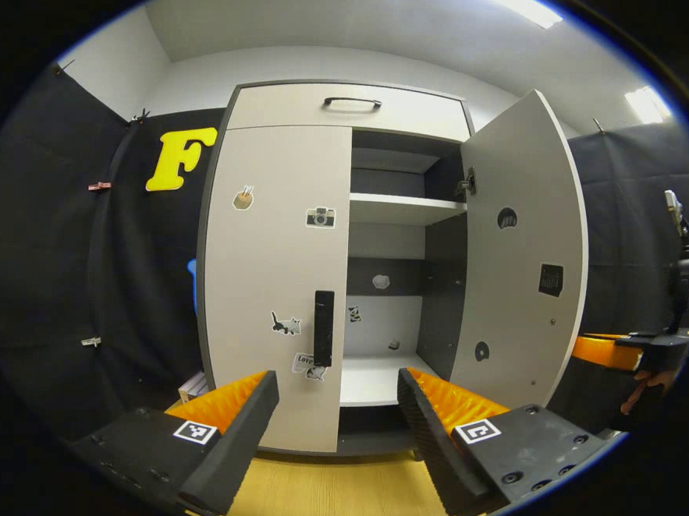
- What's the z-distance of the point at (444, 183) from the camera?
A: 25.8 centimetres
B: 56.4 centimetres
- B
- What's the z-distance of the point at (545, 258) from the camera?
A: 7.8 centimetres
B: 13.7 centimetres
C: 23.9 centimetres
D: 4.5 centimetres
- C
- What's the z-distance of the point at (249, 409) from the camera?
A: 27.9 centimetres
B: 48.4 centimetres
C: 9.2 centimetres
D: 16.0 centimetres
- C
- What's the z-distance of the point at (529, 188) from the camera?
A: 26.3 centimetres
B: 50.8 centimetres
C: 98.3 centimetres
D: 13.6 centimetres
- A
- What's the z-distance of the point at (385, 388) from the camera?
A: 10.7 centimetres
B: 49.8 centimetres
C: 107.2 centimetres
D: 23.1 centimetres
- B
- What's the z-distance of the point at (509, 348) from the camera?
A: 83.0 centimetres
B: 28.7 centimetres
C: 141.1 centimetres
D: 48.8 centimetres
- B
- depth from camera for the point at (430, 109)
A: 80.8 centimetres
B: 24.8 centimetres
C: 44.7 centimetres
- C
